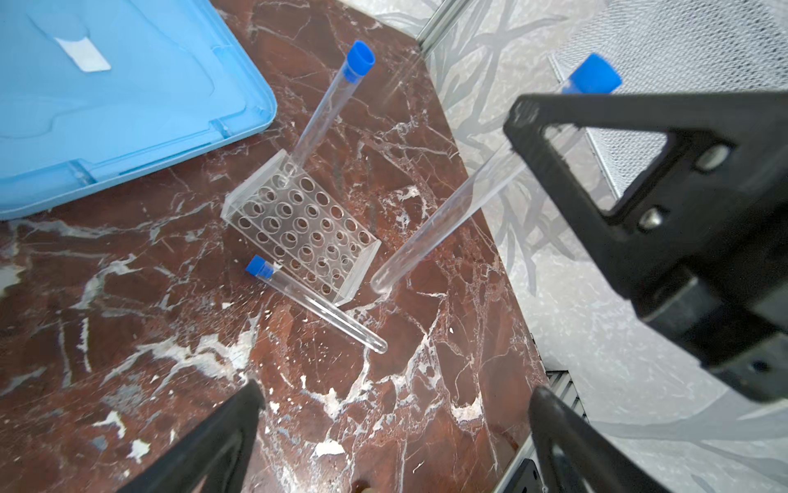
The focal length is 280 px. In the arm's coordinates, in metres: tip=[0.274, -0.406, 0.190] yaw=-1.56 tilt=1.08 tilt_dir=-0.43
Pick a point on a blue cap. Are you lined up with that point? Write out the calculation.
Blue cap: at (595, 77)
Going straight down, the gripper lands at: (250, 399)
Offset right in the picture ≈ 0.038 m
Offset up in the picture ≈ 0.105 m
Picture right, in the arm's axes = (cos(yaw), sin(yaw)) = (cos(-1.56), sin(-1.56)) = (0.011, -1.000)
Picture up, in the arm's axes = (-sin(yaw), cos(yaw)) = (1.000, 0.011)
Move = offset right * picture right + offset up * picture up = 0.038 * (0.011, -1.000) + 0.105 * (1.000, 0.011) = (0.105, -0.037) m
Goal = tip + move = (0.274, -0.406) + (0.105, -0.037) = (0.379, -0.443) m
Distance to move = sqrt(0.105^2 + (-0.037)^2) = 0.111 m
Lined up (within 0.02 m)? 0.111 >= 0.02, so no
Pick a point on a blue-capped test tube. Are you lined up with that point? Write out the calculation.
Blue-capped test tube: at (359, 60)
Going straight down, the gripper lands at: (250, 399)
Offset right in the picture ≈ -0.015 m, ignoring height (the point only appears right of the landing spot because of the viewpoint)
Offset up in the picture ≈ 0.176 m
Picture right, in the arm's axes = (cos(yaw), sin(yaw)) = (cos(-1.56), sin(-1.56)) = (0.011, -1.000)
Picture up, in the arm's axes = (-sin(yaw), cos(yaw)) = (1.000, 0.011)
Move = offset right * picture right + offset up * picture up = -0.015 * (0.011, -1.000) + 0.176 * (1.000, 0.011) = (0.176, 0.017) m
Goal = tip + move = (0.274, -0.406) + (0.176, 0.017) = (0.450, -0.389) m
Distance to move = sqrt(0.176^2 + 0.017^2) = 0.177 m
Lined up (within 0.02 m)? 0.177 >= 0.02, so no
